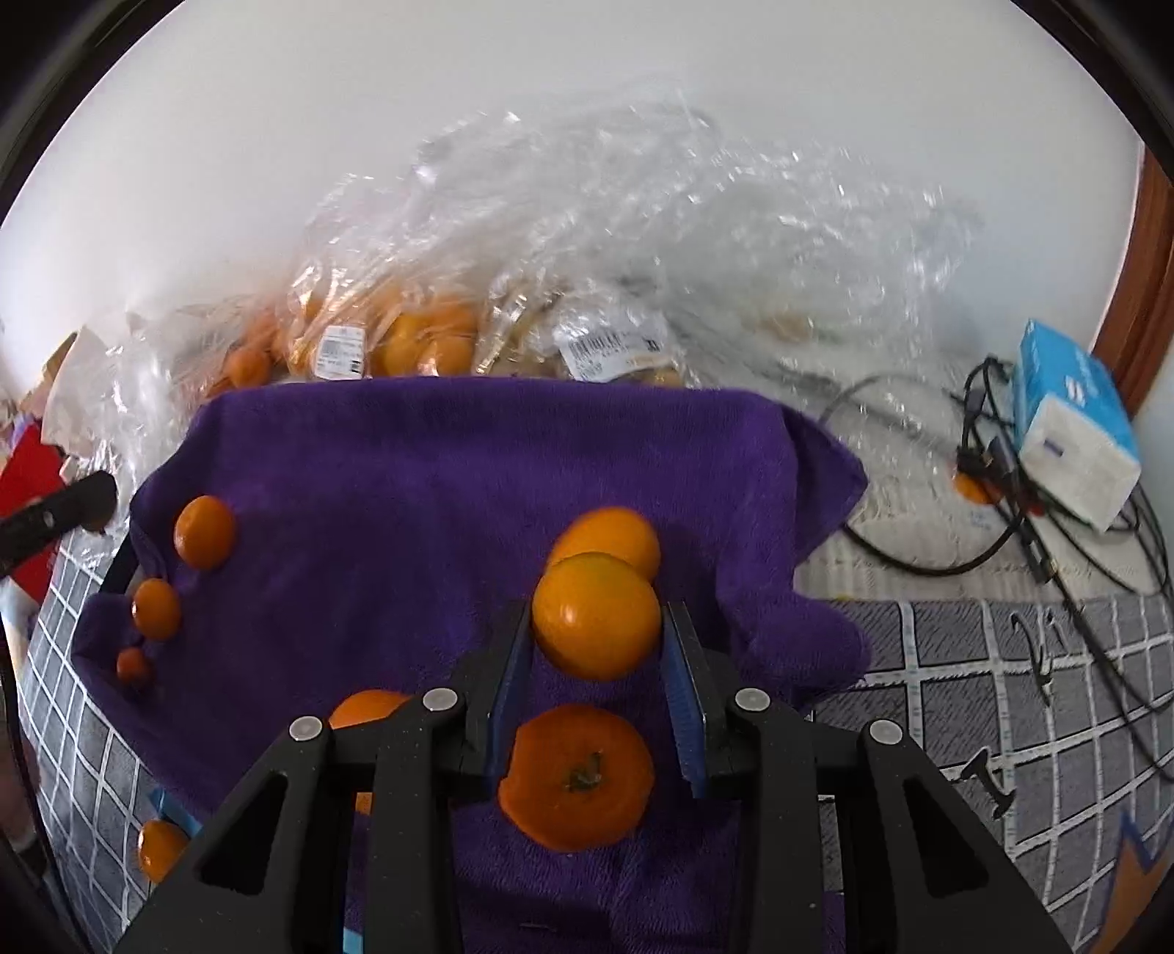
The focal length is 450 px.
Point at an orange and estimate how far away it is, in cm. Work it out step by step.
Pixel: (596, 614)
Edges: (532, 616), (660, 616)
Apparent size = 660 - 532 = 128 px
Actual size ≈ 3.2 cm
Distance from the camera = focal length * actual size / apparent size = 450 * 3.2 / 128 = 11.2 cm
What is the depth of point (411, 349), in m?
0.240
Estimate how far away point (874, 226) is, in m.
0.159
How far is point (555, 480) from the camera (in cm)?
18.9
